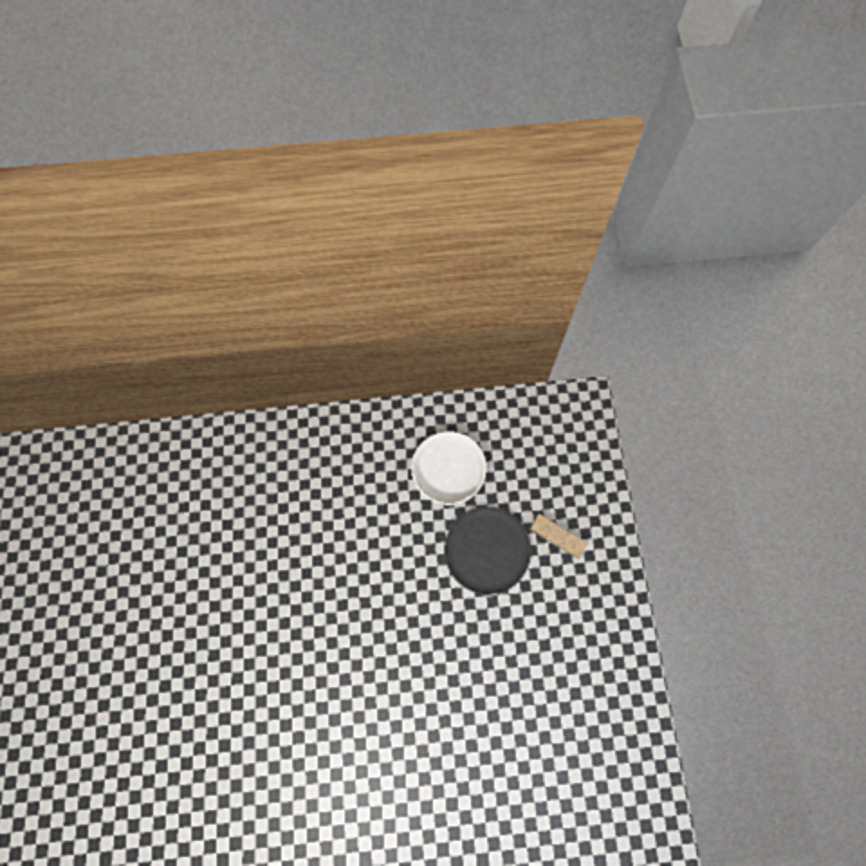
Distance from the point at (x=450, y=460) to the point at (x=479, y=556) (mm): 165
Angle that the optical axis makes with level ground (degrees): 73
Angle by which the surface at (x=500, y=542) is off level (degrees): 0
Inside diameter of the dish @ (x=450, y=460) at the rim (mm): 117
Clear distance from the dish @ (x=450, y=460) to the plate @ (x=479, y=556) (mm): 17
